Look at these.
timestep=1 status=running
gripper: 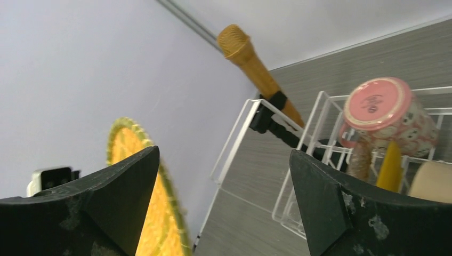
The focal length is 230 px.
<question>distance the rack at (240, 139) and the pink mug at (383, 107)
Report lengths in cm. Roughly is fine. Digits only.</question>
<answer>20</answer>
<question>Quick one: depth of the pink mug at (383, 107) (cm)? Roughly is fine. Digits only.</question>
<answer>30</answer>
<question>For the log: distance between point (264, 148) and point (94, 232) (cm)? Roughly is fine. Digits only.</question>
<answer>64</answer>
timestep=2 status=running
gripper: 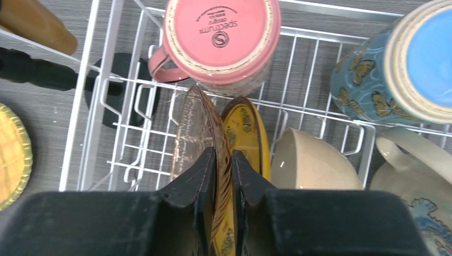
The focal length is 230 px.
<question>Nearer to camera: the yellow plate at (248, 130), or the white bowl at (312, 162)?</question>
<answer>white bowl</answer>
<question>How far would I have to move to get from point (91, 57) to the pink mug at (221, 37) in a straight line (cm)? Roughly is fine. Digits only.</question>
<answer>27</answer>
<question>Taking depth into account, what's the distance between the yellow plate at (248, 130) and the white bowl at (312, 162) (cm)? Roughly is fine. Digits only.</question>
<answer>6</answer>
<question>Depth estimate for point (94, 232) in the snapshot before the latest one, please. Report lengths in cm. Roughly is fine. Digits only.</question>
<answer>8</answer>
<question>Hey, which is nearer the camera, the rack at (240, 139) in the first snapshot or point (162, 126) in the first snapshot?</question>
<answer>rack at (240, 139) in the first snapshot</answer>
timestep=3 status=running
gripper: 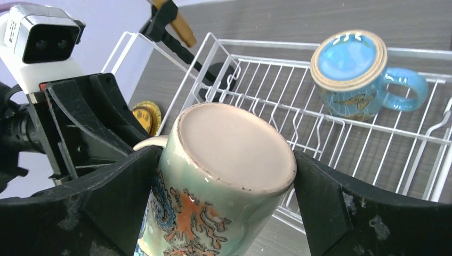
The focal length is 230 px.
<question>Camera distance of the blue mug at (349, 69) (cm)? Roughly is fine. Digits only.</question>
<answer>26</answer>
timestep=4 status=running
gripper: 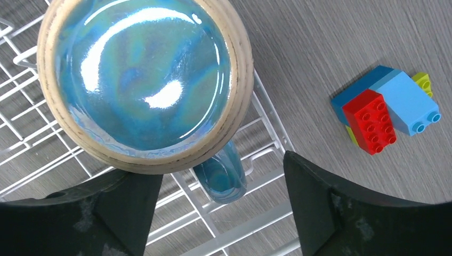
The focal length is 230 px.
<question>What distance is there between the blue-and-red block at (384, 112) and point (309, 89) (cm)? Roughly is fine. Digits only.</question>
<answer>7</answer>
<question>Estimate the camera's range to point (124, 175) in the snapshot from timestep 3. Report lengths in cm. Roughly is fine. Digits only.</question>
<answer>10</answer>
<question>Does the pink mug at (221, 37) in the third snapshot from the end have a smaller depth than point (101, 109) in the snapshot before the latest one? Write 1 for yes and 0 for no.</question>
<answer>1</answer>
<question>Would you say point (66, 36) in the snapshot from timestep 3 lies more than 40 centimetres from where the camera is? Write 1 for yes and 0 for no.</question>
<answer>0</answer>
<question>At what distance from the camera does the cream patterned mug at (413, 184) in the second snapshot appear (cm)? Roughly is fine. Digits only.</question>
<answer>21</answer>
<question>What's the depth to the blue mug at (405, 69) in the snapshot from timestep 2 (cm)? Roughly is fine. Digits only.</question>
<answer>15</answer>
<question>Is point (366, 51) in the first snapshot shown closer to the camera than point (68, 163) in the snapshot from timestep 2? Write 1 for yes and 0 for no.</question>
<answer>0</answer>
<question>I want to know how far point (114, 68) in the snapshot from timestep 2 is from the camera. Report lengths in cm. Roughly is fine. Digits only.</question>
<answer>32</answer>
